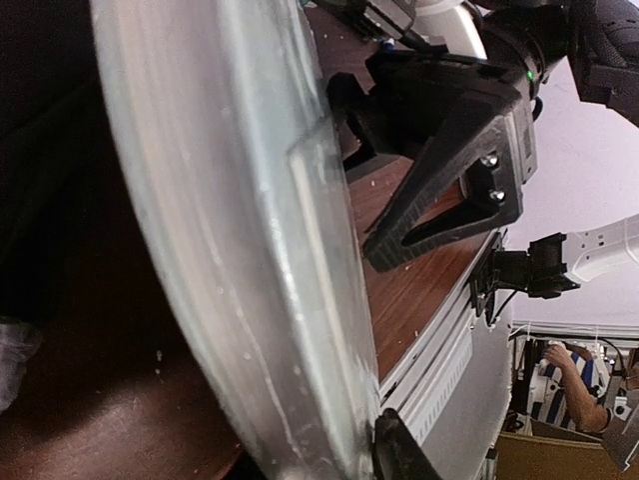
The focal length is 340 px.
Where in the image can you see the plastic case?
[250, 250]

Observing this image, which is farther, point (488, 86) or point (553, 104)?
point (553, 104)

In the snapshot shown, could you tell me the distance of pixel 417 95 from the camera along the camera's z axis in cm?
14.5

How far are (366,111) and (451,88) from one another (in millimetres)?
70

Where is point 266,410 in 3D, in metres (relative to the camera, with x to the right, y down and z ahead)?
(-0.012, 0.032, 0.061)

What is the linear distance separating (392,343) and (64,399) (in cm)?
24.2

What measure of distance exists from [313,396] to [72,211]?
11.1cm

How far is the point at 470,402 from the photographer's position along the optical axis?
18.32 inches

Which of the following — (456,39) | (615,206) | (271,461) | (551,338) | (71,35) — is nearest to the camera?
(271,461)

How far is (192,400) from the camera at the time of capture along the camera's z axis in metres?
0.139

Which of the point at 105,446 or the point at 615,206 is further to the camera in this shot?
the point at 615,206

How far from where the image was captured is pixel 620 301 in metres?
0.528

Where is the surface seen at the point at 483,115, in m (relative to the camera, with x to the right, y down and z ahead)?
(0.056, -0.048, 0.106)

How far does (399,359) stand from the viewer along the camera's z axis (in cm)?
28.6

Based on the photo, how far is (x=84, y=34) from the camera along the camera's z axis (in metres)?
0.096

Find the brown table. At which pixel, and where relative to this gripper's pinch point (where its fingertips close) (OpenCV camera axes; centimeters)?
(399, 290), offset (6.1, -1.8, 19.4)

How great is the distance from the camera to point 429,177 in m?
0.117

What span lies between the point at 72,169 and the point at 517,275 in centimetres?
53.3

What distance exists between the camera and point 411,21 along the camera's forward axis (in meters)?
0.111
